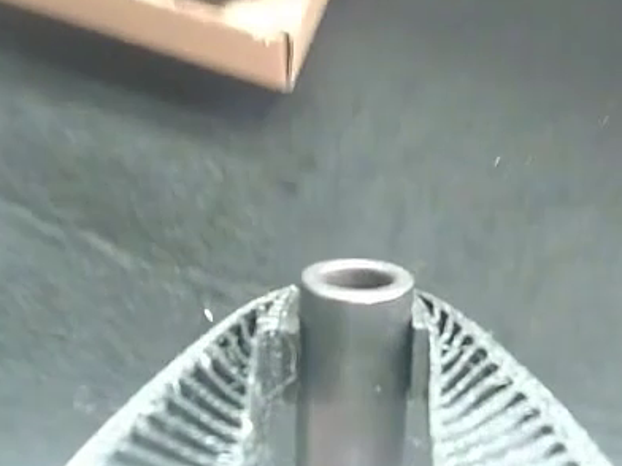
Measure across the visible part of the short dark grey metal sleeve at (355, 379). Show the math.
True span ≈ 1.8 cm
Opposite edges: (299, 378), (410, 380)
Apparent span = √((410 − 299)² + (380 − 378)²) = 111 px
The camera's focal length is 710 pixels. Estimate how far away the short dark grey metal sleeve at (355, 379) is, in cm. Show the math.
Depth = focal length × true span / apparent span = 710 × 1.8 / 111 = 11.5 cm
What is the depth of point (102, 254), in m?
0.232
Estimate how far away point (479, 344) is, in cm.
11.1
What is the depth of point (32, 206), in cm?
23.4
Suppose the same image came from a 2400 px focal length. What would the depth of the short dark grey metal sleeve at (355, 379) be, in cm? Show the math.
Depth = focal length × true span / apparent span = 2400 × 1.8 / 111 = 38.9 cm
